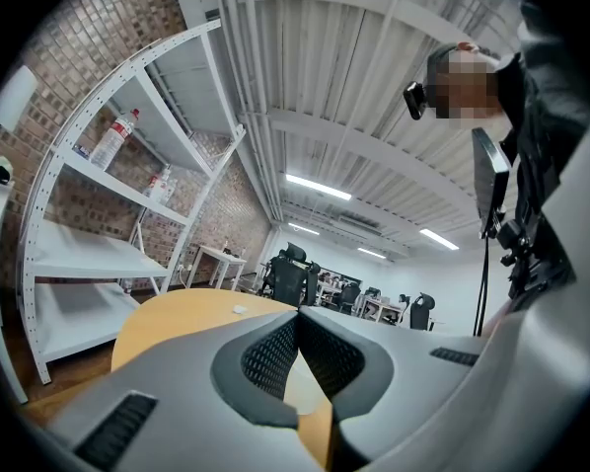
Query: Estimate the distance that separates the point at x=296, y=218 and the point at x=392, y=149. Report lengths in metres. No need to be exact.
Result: 3.5 meters
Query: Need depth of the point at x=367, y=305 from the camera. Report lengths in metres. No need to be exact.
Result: 4.0 meters
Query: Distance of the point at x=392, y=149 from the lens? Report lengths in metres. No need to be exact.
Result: 1.6 meters
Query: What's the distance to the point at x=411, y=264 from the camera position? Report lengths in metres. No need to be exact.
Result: 4.1 meters
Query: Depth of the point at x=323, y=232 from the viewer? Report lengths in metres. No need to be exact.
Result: 4.7 meters
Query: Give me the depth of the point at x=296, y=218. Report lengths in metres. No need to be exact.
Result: 4.8 meters
